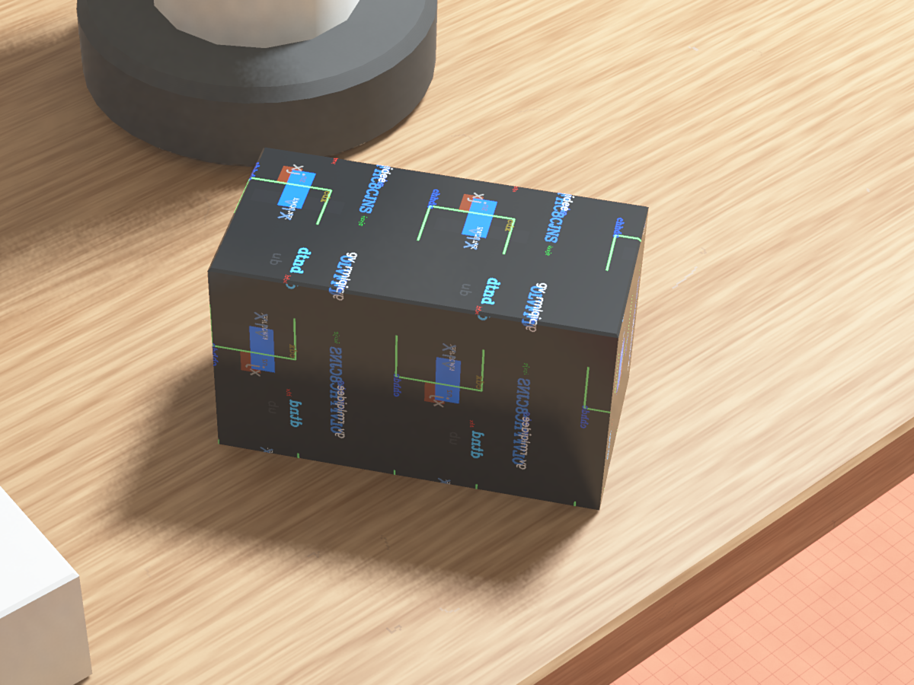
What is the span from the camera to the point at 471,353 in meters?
0.623

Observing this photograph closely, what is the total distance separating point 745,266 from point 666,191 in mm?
47

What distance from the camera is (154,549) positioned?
2.098 ft

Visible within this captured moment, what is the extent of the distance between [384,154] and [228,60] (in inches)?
2.59

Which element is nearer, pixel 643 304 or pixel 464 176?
pixel 643 304

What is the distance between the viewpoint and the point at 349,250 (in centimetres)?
63.0

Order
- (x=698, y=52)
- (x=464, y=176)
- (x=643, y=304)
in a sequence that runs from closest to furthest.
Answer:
(x=643, y=304) → (x=464, y=176) → (x=698, y=52)

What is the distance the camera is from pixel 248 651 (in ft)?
2.010

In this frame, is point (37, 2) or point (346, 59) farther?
point (37, 2)

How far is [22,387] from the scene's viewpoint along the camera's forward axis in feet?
2.258

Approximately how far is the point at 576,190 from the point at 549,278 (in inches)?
5.96

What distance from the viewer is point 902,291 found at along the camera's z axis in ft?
2.412

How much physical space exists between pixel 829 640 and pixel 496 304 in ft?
2.803

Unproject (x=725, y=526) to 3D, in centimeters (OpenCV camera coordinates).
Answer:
(8.1, 5.6, 65.3)

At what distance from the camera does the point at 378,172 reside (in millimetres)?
658

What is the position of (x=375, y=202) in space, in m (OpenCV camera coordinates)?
(-0.024, -0.042, 0.647)

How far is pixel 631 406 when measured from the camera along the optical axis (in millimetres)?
690

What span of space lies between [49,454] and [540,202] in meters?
0.170

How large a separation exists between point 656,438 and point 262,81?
193mm

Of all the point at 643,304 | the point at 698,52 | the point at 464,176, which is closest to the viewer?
the point at 643,304

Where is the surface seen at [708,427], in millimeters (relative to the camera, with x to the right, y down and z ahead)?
(80, 27, 684)

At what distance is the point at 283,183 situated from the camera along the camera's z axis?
0.652 meters
